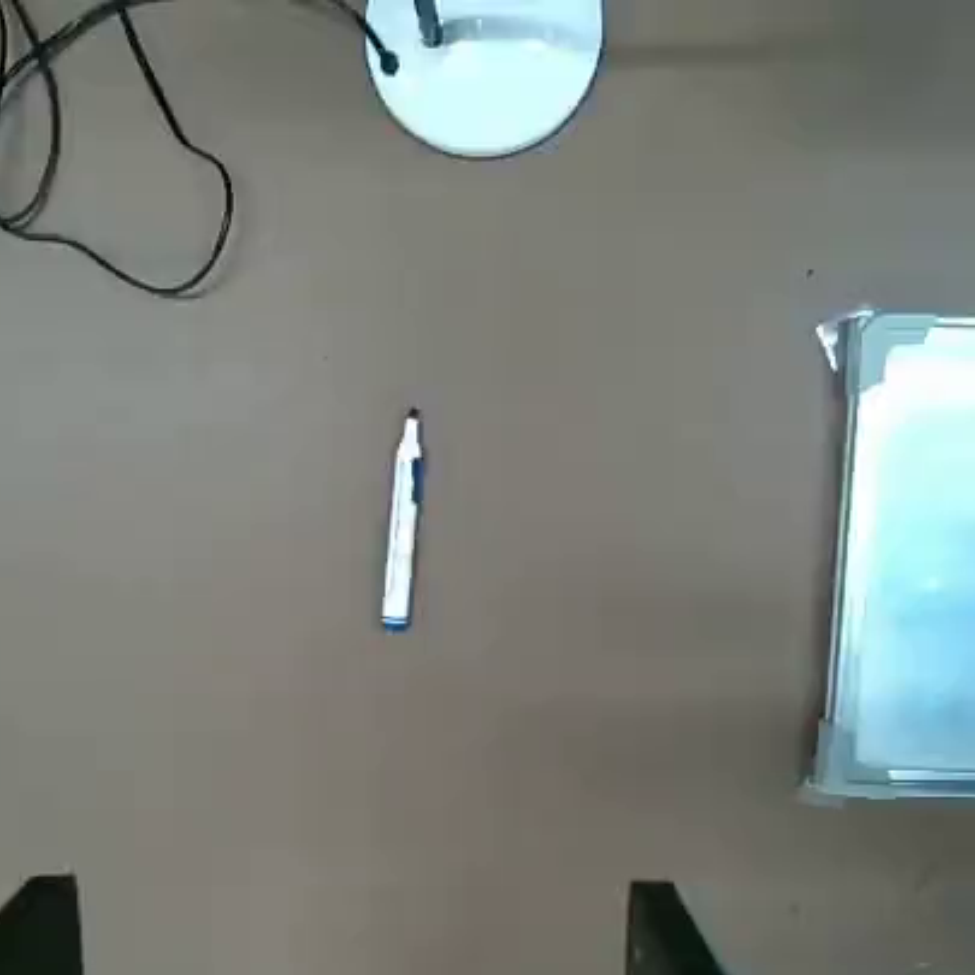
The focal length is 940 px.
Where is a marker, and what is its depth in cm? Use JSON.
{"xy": [408, 458], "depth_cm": 57.6}
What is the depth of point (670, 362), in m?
0.570
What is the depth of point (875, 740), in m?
0.582
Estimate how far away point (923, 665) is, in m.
0.575
